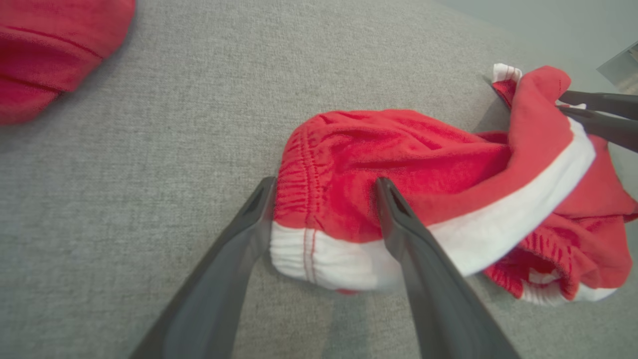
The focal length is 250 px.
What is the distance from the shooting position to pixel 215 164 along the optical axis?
11.2cm

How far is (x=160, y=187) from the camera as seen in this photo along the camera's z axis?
3.99 inches

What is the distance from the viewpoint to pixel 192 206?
0.335ft

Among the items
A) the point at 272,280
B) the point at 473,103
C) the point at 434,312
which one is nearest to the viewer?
the point at 434,312

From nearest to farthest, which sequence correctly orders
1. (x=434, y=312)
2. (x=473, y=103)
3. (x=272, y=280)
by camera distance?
(x=434, y=312) → (x=272, y=280) → (x=473, y=103)

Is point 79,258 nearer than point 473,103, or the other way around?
point 79,258

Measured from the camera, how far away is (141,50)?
127 millimetres

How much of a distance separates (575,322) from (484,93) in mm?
179

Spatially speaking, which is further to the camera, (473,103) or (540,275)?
(473,103)

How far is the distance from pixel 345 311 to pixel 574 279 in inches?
4.10

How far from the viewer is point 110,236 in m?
0.090

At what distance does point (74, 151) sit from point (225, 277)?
9.1 cm

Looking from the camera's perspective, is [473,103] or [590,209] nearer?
[590,209]

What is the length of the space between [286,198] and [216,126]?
0.054 metres

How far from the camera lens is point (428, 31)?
0.237m

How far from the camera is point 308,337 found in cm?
9.7

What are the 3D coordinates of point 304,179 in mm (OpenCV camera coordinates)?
(-6, 3, 102)

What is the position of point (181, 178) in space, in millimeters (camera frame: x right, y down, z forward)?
(-60, 3, 105)

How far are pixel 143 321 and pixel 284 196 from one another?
0.067 metres

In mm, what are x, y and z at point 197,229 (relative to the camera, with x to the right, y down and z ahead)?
(-50, 24, 99)

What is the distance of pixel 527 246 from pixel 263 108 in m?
0.147

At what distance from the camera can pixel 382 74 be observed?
17.7 centimetres

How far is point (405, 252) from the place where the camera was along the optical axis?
0.247ft
